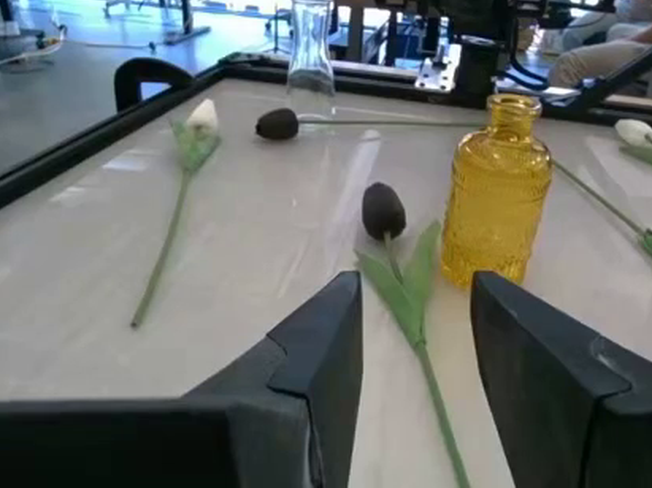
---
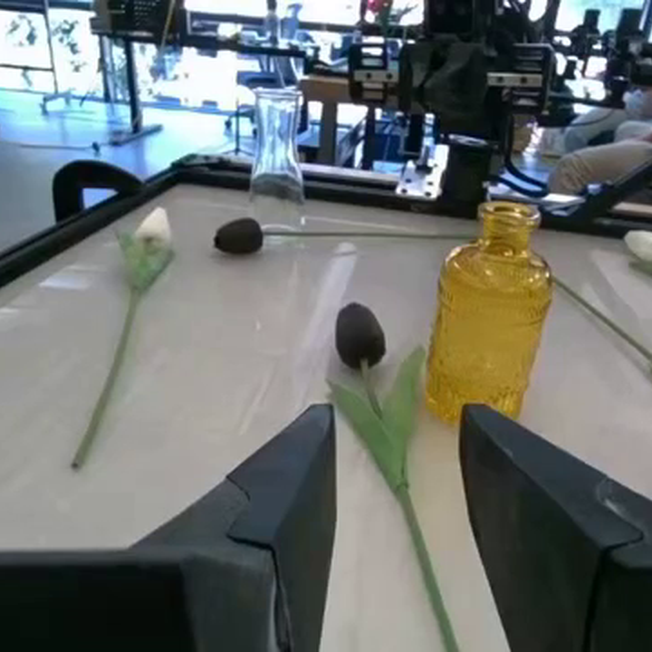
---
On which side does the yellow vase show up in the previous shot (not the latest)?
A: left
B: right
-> B
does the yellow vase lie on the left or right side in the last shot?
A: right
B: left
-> A
